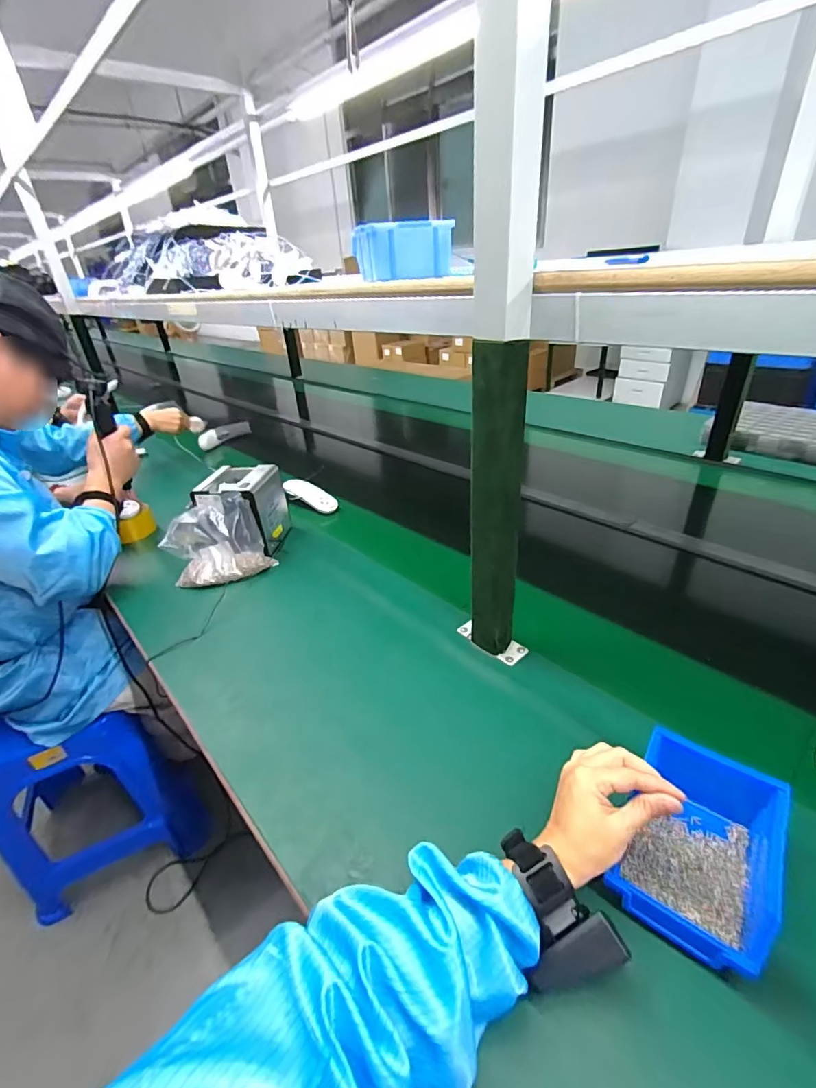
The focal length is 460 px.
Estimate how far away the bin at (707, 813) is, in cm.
38.7
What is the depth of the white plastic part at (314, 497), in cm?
109.8
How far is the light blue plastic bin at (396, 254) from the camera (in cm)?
67.6
